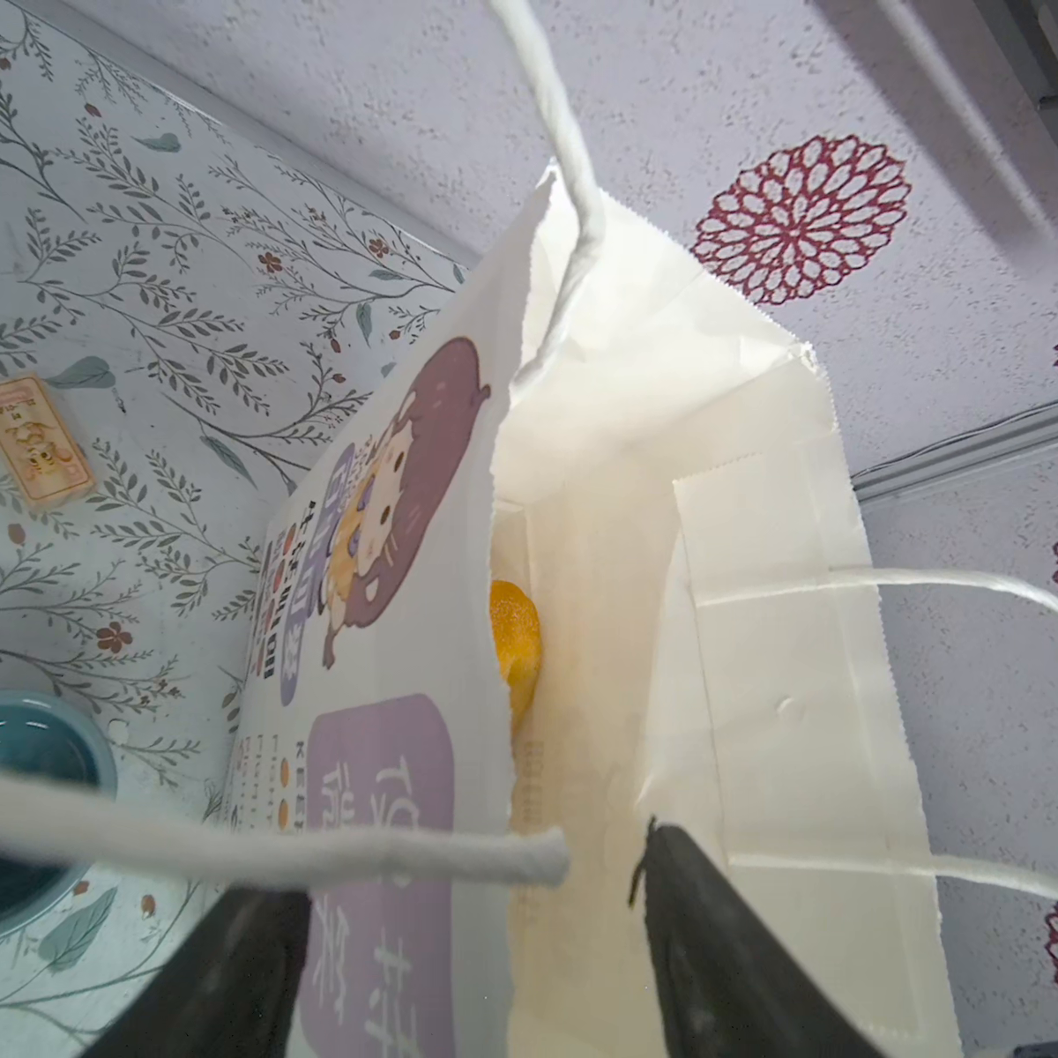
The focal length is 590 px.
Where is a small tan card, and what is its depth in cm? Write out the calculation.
Location: (37, 446)
Endpoints: (1, 382), (67, 499)
Apparent size = √((67 − 1)² + (499 − 382)²) = 134 px
Actual size ≈ 6.2 cm
Distance = focal length × actual size ÷ apparent size = 590 × 6.2 ÷ 134 = 27.3 cm
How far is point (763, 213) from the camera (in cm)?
50.5
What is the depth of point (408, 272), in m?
0.47
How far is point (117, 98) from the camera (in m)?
0.37
